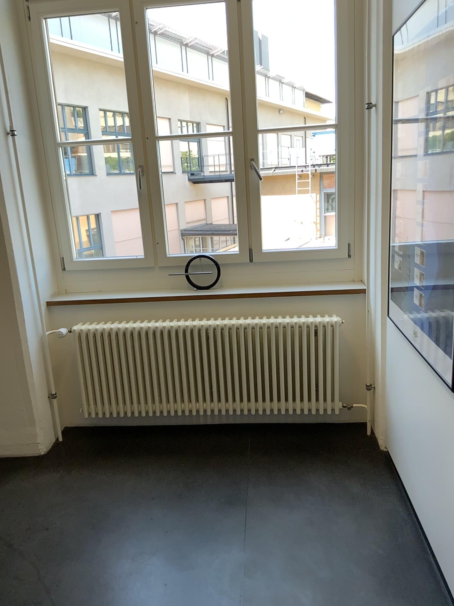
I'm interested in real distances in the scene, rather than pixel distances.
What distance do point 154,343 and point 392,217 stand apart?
5.01 ft

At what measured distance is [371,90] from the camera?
2.52m

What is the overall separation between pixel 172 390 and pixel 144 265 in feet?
2.71

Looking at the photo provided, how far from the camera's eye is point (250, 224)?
3.14m

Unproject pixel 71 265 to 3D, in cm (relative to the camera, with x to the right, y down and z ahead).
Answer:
(-102, -20, 331)

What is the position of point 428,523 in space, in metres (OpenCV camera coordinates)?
(0.82, 0.92, 2.04)

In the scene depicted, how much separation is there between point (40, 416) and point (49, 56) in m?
2.16

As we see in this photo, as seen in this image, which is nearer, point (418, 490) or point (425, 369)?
point (425, 369)

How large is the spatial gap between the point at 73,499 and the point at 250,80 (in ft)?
8.22

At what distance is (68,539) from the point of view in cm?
229

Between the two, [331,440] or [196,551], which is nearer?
[196,551]

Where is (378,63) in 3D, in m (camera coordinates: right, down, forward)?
(0.73, -1.11, 2.42)

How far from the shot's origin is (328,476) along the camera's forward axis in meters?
2.65

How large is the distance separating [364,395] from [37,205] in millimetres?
2323

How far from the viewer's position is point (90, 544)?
2254 mm

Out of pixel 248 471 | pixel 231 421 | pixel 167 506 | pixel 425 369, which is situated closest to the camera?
pixel 425 369

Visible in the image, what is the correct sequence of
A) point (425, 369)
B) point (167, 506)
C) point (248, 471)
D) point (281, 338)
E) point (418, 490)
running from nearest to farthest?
point (425, 369), point (418, 490), point (167, 506), point (248, 471), point (281, 338)

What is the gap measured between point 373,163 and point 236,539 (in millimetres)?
1907

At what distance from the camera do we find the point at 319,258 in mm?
3180

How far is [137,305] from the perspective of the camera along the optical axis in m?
3.18

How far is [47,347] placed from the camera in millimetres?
3191

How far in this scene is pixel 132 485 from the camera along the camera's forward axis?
2668 millimetres
